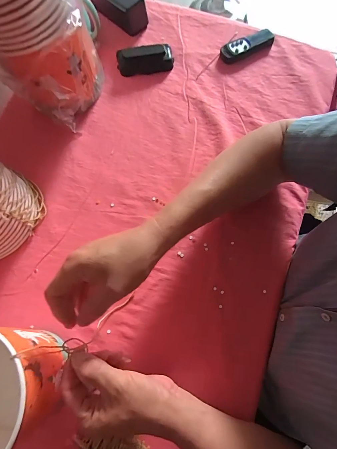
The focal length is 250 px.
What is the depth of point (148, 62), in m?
0.475
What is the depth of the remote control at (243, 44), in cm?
50.2
